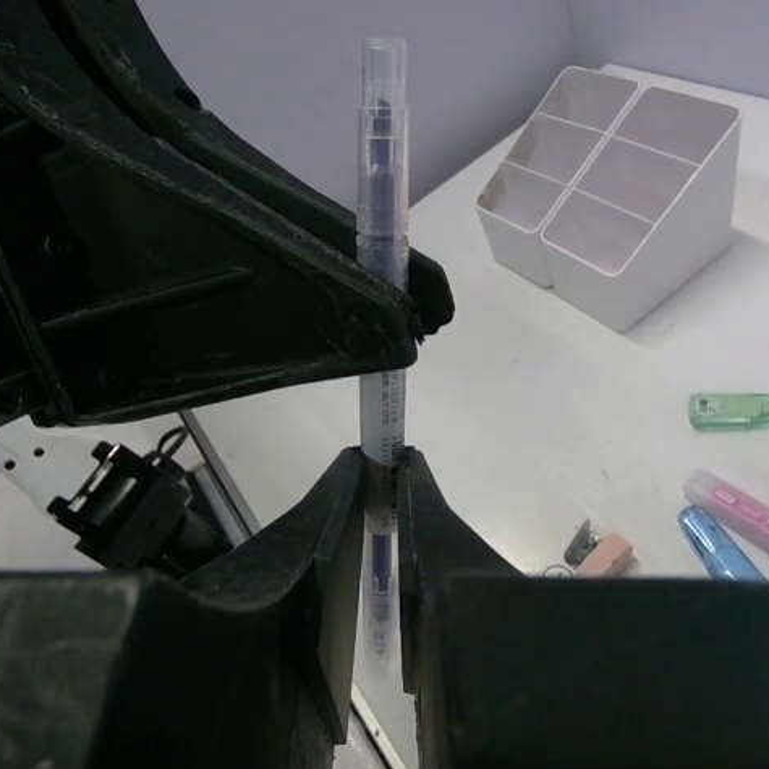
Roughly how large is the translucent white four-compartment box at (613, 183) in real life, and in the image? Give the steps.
Real span: about 21.9 cm
Edges: (523, 130), (725, 248)
Span in the image = sqrt((725 - 523)^2 + (248 - 130)^2) = 234 px
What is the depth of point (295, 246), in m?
0.123
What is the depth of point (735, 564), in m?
0.399
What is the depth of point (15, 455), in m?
0.423
